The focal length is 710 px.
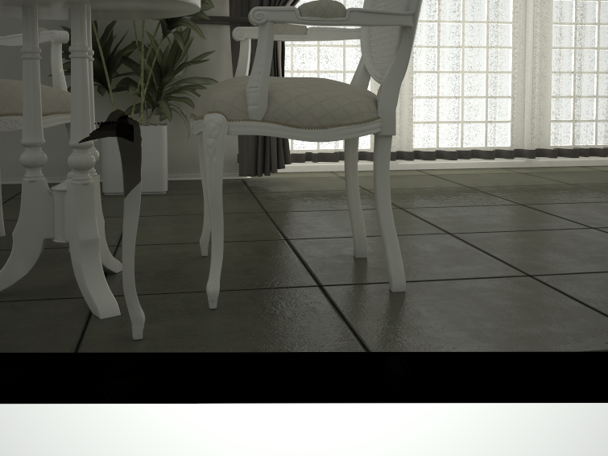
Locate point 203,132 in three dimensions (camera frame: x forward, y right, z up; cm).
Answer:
(172, -25, 23)

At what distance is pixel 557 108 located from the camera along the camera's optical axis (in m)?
4.51

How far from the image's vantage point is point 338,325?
65.0 inches

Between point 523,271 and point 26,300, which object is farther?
point 523,271

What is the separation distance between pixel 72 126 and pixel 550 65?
11.8ft

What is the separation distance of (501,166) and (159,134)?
245 centimetres

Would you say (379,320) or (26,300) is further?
(26,300)

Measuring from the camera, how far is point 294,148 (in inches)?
169

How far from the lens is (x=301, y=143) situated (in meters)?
4.29

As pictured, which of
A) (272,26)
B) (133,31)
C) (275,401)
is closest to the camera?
(275,401)

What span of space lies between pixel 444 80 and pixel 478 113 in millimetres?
312

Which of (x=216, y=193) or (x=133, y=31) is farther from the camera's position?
(x=133, y=31)

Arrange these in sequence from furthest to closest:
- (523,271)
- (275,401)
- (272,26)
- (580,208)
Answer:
1. (580,208)
2. (523,271)
3. (272,26)
4. (275,401)

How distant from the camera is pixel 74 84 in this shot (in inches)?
67.5

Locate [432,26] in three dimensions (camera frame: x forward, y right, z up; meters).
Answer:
(4.27, 0.80, 1.24)

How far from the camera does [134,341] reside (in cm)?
155

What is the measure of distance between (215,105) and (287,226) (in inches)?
45.8

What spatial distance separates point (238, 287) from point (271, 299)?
0.15 meters

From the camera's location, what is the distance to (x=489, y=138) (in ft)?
14.6

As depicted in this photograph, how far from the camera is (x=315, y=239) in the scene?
2569mm

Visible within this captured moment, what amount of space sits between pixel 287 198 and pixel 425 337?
6.64 feet

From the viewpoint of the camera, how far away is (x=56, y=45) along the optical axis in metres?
2.29

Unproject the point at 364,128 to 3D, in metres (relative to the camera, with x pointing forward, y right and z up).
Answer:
(1.79, 0.15, 0.25)
